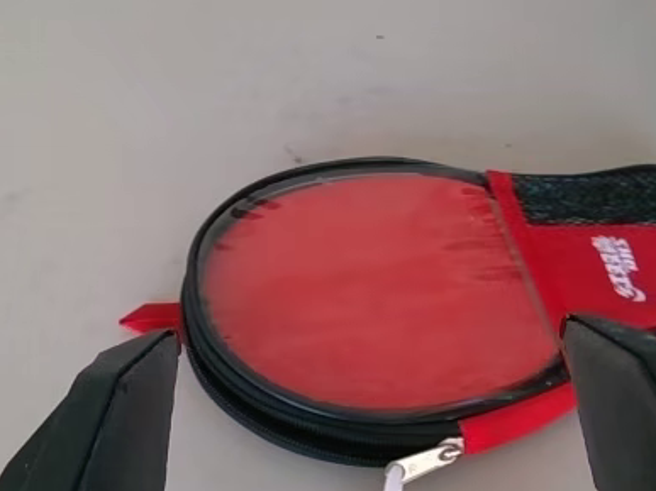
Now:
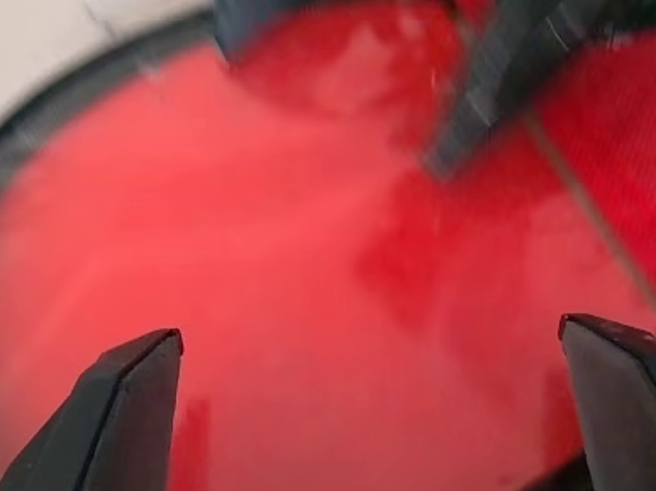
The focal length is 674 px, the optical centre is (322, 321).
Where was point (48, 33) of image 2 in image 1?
[263, 153]
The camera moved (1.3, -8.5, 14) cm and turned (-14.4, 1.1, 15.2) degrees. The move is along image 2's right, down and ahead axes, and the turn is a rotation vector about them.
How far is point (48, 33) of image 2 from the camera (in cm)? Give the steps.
In image 1: (263, 153)
Lens distortion: small
With the camera's turn undone = (263, 153) rotated by (14.4, -1.1, -15.2) degrees = (173, -15)
Parallax in x = 173 − 48 = 125 px
Pixels from centre = 173 − 322 = -149 px
Depth = (focal length × move right − pixels from centre × move ahead) ÷ parallax = (674 × 1.3 − (-149) × 14) ÷ 125 = (876.2 − (-2086)) ÷ 125 = 2962.2 ÷ 125 = 23.7 cm
